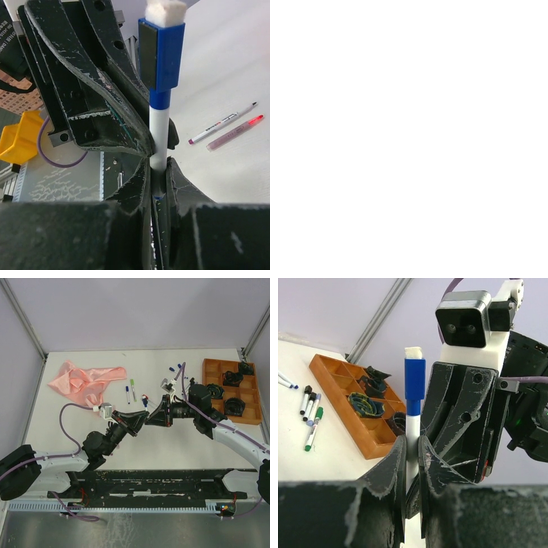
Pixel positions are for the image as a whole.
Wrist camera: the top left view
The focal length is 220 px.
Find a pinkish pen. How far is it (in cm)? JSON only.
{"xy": [236, 130], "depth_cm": 36.7}
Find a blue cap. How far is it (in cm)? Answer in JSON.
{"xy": [161, 53], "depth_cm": 7.4}
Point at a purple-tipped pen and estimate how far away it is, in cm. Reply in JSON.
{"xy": [222, 122], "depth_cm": 39.0}
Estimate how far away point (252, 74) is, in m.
0.405
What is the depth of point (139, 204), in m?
0.073
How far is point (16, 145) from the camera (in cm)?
65.9
